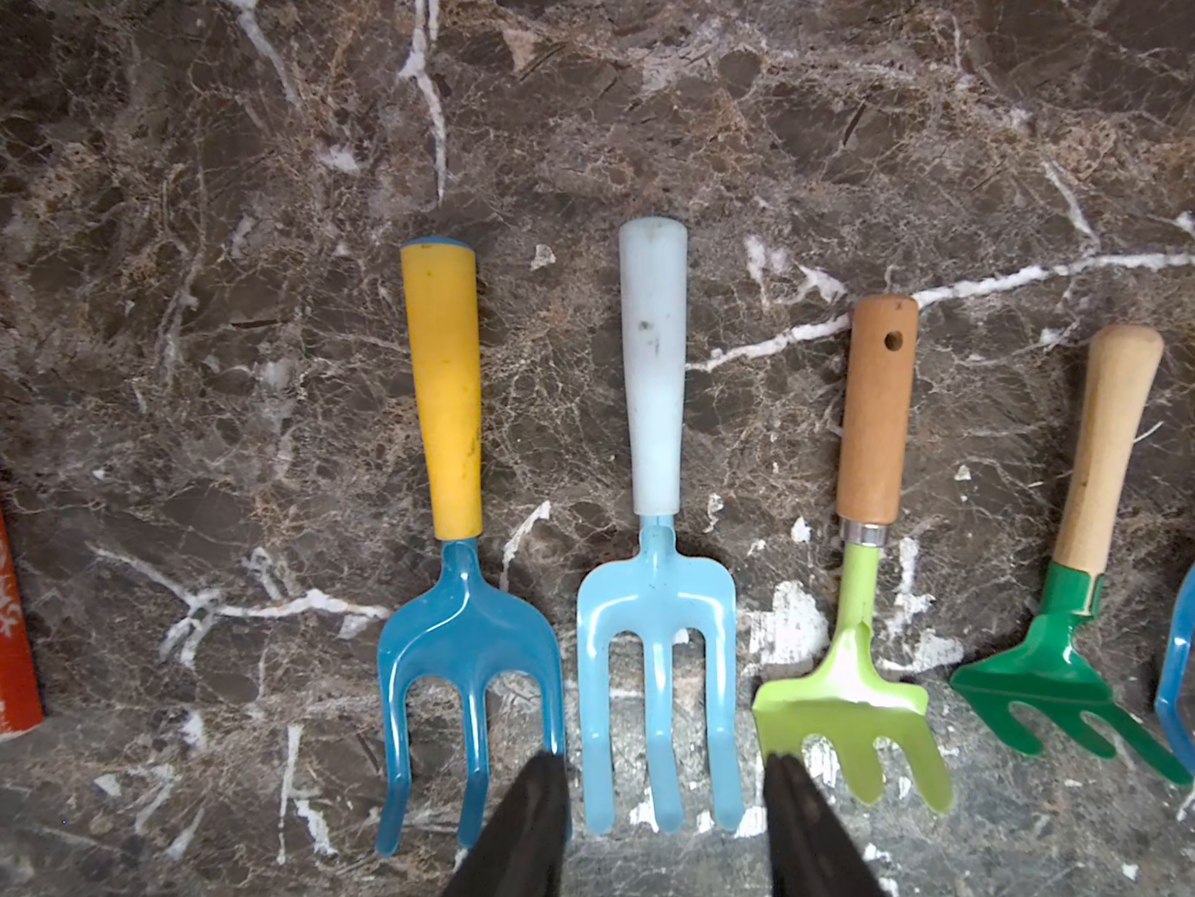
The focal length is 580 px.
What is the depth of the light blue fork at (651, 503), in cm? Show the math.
Physical size: about 21.7 cm
Edge pixels: (641, 218), (664, 830)
Size in pixels = sqrt((664 - 641)^2 + (830 - 218)^2) = 612 px
Depth = focal length * physical size / size in pixels = 580 * 21.7 / 612 = 20.6 cm
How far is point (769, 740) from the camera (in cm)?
22.8
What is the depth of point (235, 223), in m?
0.221
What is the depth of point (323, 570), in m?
0.230
